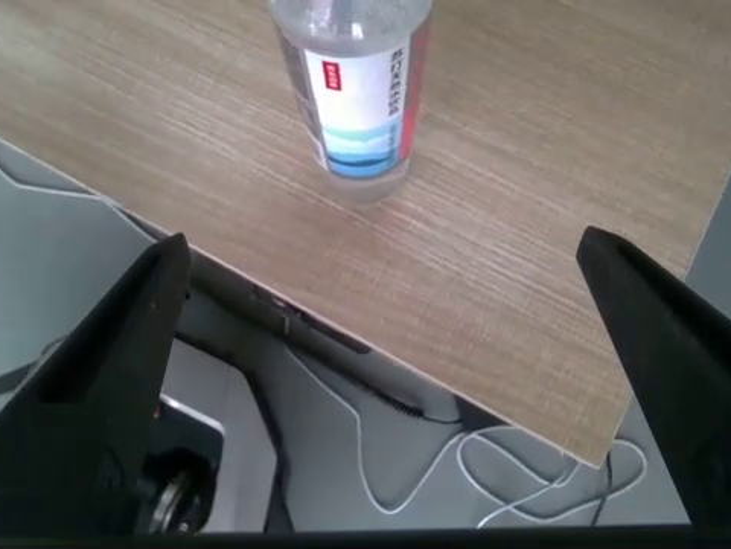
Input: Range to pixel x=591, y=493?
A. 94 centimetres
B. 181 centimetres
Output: A.
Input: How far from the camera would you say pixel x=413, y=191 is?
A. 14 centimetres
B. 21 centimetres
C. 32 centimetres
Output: C.
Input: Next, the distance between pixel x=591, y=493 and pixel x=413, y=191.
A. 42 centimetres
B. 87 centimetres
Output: B.
